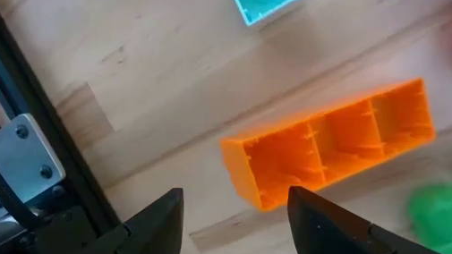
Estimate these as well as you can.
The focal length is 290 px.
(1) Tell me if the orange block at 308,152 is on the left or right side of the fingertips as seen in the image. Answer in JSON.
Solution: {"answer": "right"}
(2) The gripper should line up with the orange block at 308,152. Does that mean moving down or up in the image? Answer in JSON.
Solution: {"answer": "up"}
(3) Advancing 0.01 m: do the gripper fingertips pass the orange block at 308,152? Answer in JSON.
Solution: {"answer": false}
